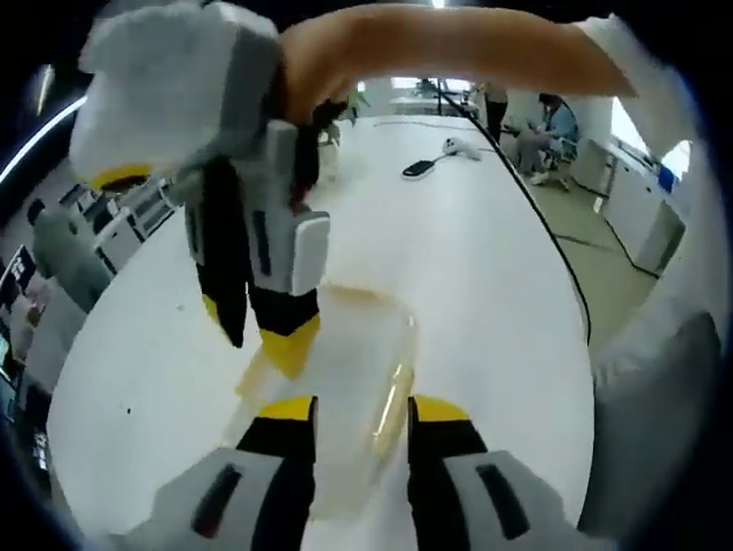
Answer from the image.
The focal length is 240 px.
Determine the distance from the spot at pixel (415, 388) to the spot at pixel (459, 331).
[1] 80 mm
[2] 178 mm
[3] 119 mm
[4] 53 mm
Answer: 1
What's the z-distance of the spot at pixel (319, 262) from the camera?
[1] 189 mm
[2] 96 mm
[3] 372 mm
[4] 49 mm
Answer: 2
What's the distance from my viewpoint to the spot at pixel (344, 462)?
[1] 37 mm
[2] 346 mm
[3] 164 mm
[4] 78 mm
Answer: 3
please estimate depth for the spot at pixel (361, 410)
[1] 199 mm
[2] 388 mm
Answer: 1
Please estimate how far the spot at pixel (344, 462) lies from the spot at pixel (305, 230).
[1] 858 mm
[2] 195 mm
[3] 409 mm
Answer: 2
